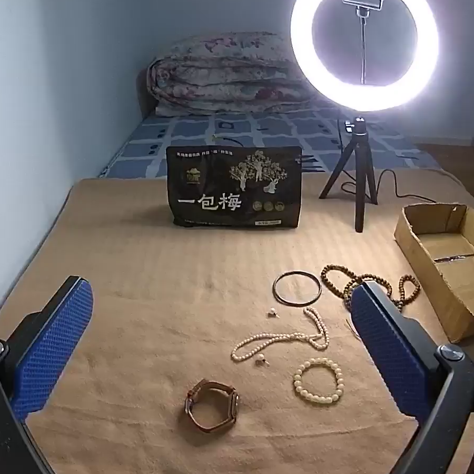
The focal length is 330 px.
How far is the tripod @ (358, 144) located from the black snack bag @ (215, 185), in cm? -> ~27.2 cm
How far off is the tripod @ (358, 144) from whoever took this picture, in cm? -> ~55.1 cm
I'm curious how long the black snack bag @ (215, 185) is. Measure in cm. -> ~23.4 cm
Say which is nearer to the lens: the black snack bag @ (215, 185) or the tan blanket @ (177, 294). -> the tan blanket
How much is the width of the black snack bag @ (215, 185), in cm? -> ~14.1 cm
